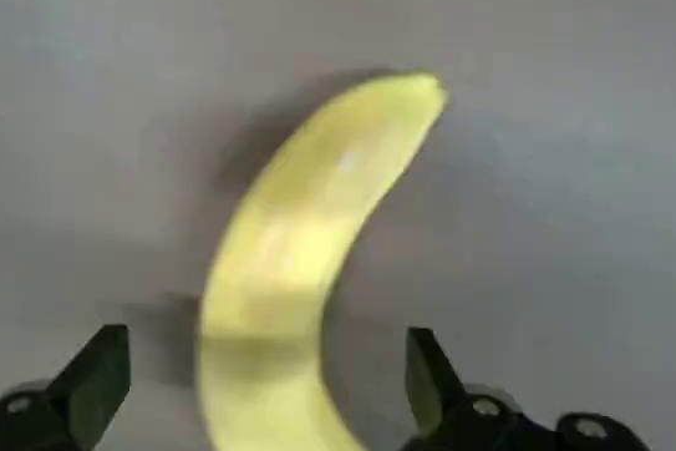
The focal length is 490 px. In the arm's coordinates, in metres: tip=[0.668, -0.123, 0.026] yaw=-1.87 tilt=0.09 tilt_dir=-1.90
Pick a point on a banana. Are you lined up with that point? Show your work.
Banana: pixel (273, 420)
Spot straight below the gripper: (270, 329)
Error right in the image ≈ 0.001 m
Error up in the image ≈ -0.033 m
Image right, in the arm's axes = (cos(yaw), sin(yaw)) = (cos(-1.87), sin(-1.87)) = (-0.295, -0.956)
Image up, in the arm's axes = (-sin(yaw), cos(yaw)) = (0.956, -0.295)
Move = error right × image right + error up × image up = 0.001 × (-0.295, -0.956) + (-0.033) × (0.956, -0.295) = (-0.032, 0.009) m
New position = tip + move = (0.668, -0.123) + (-0.032, 0.009) = (0.636, -0.114) m
Distance to move = √((-0.032)² + 0.009²) = 0.033 m
Lined up (within 0.02 m)? 0.033 ≥ 0.02, so no
